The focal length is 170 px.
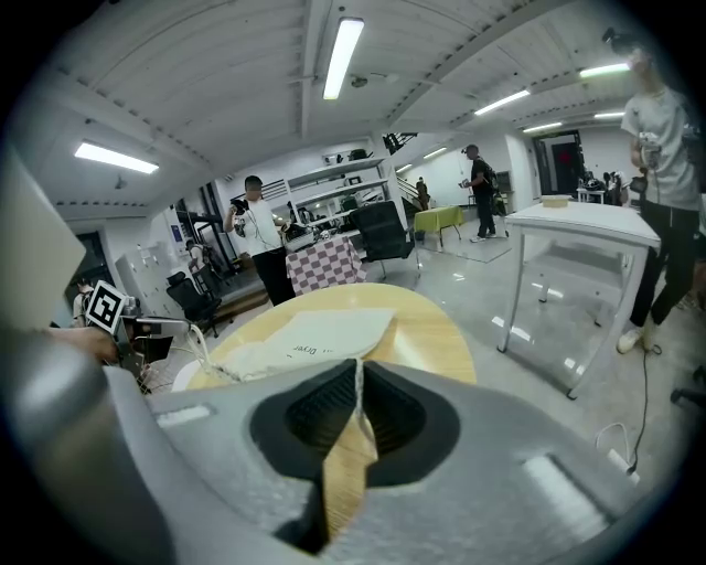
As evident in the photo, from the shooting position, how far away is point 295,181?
262.5cm

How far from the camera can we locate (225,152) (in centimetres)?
223.2

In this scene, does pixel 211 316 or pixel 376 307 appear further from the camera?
pixel 211 316

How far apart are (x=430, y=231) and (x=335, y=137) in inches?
109.32

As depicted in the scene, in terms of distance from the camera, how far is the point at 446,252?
8.560 feet

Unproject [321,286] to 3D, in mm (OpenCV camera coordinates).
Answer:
(-359, 81, 1653)

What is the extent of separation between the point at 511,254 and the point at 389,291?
2520mm

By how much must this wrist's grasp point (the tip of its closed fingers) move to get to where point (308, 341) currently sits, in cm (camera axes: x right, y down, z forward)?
(-9.2, 7.5, 21.0)

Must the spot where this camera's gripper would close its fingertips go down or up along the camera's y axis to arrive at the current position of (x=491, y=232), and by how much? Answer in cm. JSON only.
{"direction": "up", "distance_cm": 96.1}

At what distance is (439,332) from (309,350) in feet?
0.78

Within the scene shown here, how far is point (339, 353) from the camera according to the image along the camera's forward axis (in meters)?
0.27

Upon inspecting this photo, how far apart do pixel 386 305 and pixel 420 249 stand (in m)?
3.00

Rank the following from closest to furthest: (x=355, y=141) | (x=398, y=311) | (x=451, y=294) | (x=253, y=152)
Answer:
(x=398, y=311) → (x=451, y=294) → (x=253, y=152) → (x=355, y=141)

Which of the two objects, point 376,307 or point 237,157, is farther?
point 237,157

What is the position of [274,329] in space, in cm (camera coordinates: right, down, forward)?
(-22.6, 13.9, 41.7)

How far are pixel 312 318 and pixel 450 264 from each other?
2.29 meters

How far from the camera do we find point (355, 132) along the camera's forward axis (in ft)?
9.59

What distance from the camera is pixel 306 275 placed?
1.58 metres

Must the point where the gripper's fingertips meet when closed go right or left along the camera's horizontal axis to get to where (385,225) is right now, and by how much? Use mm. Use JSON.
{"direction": "right", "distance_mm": 288}

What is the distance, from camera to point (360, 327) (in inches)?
12.29

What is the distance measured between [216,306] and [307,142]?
11.517 ft

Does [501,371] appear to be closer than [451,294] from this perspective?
Yes

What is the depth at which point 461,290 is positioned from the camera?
60.80 inches

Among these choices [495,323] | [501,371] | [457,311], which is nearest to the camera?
[501,371]

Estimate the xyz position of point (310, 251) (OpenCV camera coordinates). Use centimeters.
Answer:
(-43.8, -25.6, 152.2)

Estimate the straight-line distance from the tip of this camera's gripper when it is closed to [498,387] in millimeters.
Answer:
1064

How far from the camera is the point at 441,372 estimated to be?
197 millimetres
